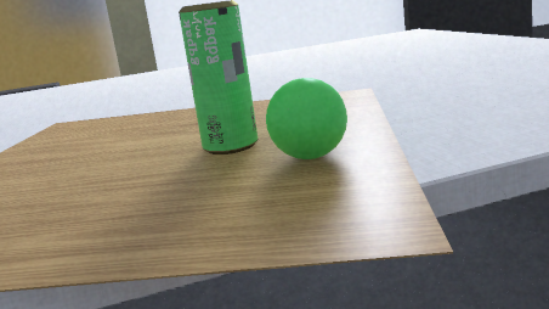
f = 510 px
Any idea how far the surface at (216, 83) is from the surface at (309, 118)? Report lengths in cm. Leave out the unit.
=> 10.2
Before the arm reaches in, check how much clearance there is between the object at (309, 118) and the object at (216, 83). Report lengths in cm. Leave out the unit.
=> 3.4
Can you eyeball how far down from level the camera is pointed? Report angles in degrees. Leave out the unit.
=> 18
